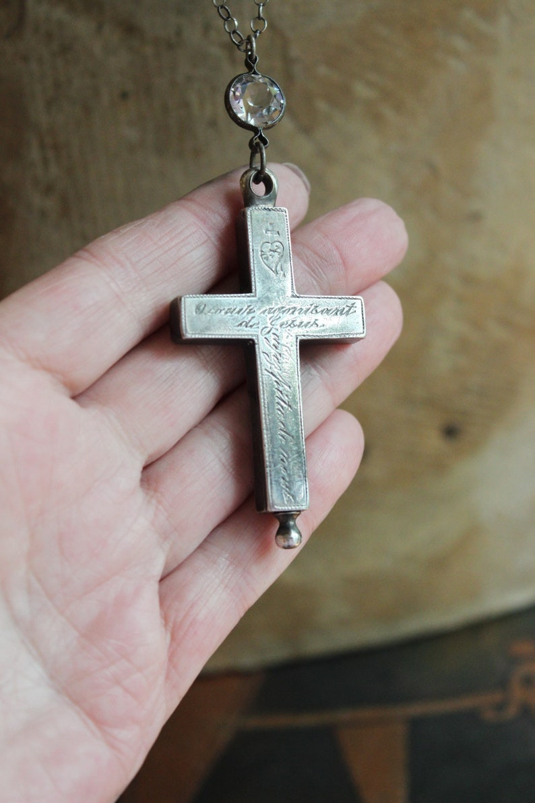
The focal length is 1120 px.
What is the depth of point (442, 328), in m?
0.261
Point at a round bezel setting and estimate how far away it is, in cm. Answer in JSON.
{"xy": [254, 101], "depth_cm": 21.0}
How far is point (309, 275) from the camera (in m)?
0.217
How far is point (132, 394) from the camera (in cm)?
20.0
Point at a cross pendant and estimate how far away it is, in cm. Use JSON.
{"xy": [270, 346], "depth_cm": 20.6}
